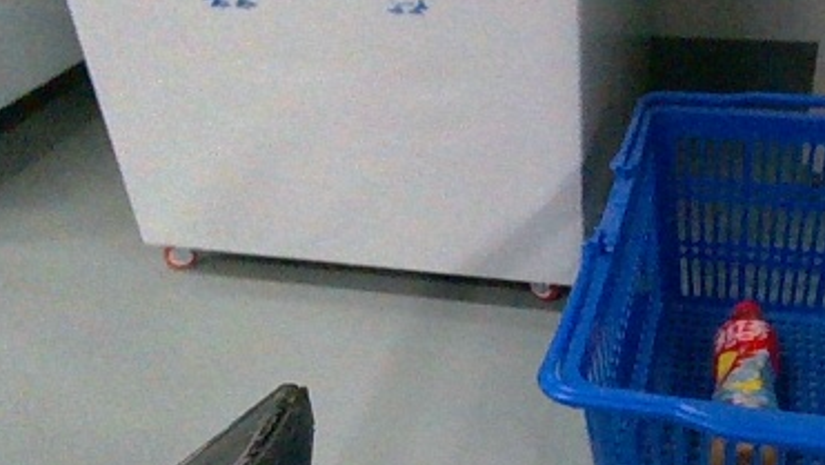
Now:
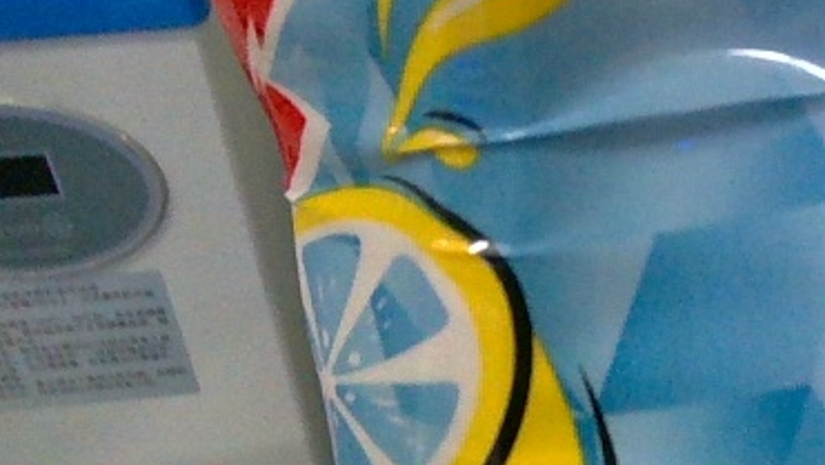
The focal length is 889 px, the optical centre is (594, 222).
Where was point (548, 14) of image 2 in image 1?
out of view
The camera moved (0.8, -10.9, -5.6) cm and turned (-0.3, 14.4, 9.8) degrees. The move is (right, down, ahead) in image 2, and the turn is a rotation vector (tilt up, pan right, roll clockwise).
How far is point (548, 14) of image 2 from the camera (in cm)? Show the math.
In image 1: out of view, so can't triangulate
Estimated depth ≈ 6.1 cm
